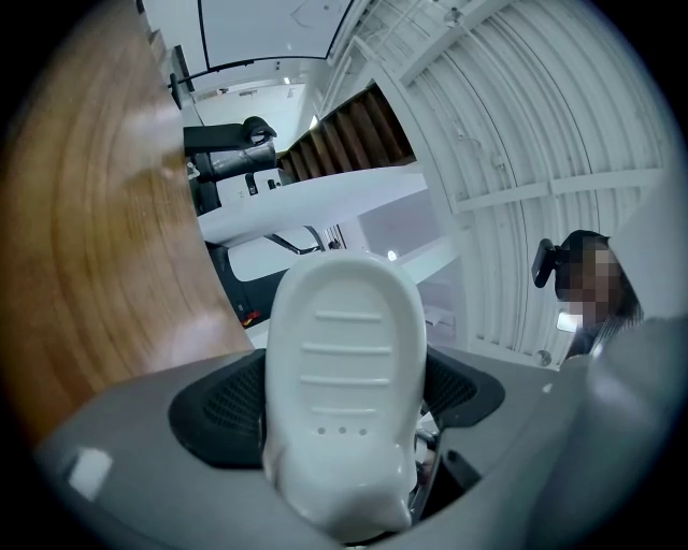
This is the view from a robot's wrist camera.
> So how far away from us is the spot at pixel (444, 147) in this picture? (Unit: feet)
4.2 feet
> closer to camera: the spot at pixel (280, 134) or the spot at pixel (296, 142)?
The spot at pixel (296, 142)
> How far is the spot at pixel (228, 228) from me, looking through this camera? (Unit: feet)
3.8 feet
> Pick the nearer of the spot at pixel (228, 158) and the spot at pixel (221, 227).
The spot at pixel (221, 227)
